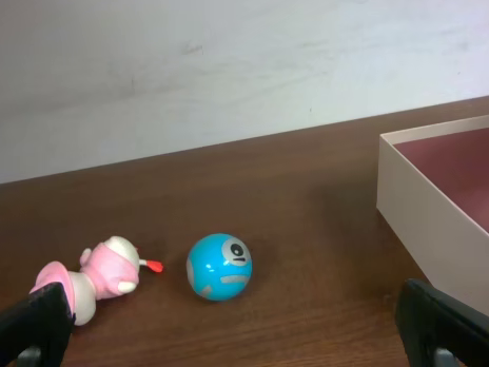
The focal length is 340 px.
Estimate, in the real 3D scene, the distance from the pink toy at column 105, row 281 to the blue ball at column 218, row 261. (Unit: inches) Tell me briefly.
Close to 4.5 inches.

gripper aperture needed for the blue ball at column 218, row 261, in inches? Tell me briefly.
About 2.2 inches across.

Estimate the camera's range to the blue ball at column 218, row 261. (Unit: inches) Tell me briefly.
It's 11.3 inches away.

